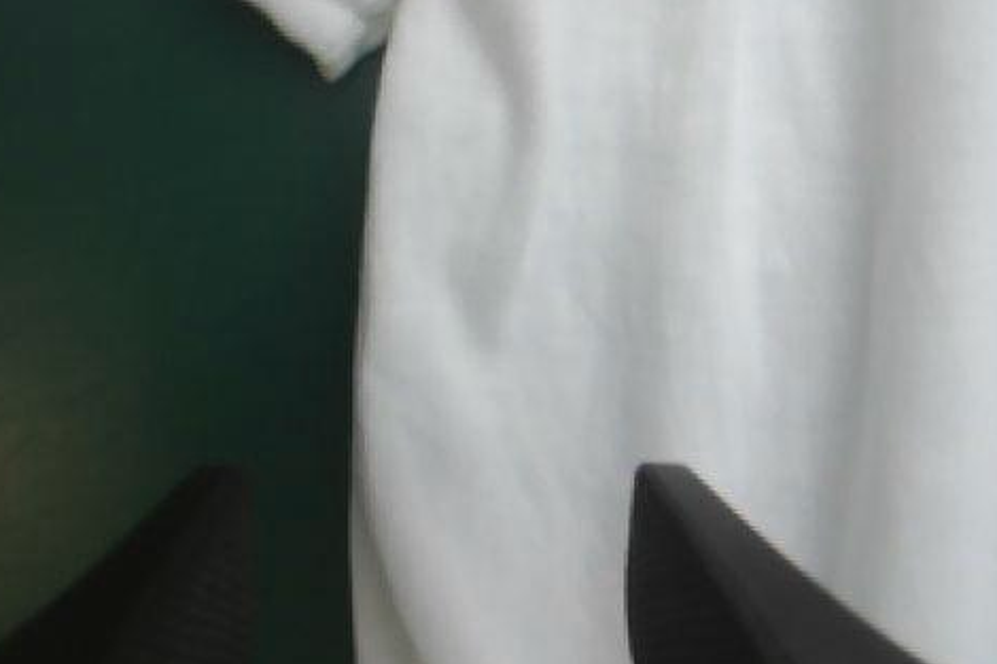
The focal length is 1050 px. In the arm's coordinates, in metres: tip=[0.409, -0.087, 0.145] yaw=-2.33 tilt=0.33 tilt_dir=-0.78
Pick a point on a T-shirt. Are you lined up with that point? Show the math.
T-shirt: pixel (749, 145)
Where the gripper would land: (443, 440)
Gap right in the image ≈ 0.052 m
Gap up in the image ≈ 0.048 m
Image right, in the arm's axes = (cos(yaw), sin(yaw)) = (cos(-2.33), sin(-2.33)) = (-0.688, -0.725)
Image up, in the arm's axes = (-sin(yaw), cos(yaw)) = (0.725, -0.688)
Move = gap right · image right + gap up · image up = 0.052 · (-0.688, -0.725) + 0.048 · (0.725, -0.688) = (-0.001, -0.071) m
New position = tip + move = (0.409, -0.087) + (-0.001, -0.071) = (0.408, -0.158) m
Distance to move = √((-0.001)² + (-0.071)²) = 0.071 m
Lined up (within 0.02 m)? 0.071 ≥ 0.02, so no
